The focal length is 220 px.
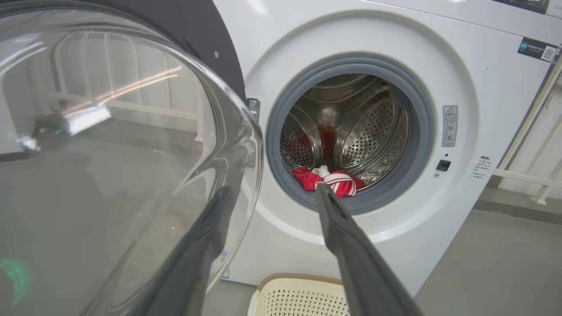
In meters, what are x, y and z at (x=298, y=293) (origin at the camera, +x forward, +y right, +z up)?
(0.484, 0.042, -0.321)

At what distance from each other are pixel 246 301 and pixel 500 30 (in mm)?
734

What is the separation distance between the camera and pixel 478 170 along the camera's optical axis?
15.07 inches

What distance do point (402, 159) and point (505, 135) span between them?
0.558 ft

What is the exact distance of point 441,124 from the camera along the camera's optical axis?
1.230 feet

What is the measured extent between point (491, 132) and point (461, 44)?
0.163 meters

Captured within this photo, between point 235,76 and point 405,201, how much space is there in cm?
41.0

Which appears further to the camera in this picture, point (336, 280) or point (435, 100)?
point (336, 280)

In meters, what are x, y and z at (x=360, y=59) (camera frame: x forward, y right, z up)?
(0.343, 0.130, 0.149)

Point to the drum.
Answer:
(369, 127)

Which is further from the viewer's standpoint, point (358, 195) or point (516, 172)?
point (516, 172)

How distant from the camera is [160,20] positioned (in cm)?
16.3

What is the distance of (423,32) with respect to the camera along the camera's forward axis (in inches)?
12.43

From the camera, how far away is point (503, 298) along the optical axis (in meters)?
0.635

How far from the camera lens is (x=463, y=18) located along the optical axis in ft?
0.989

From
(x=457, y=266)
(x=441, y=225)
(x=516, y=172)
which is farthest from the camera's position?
(x=516, y=172)

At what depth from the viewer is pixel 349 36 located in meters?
0.330

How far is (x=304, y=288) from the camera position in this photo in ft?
1.580
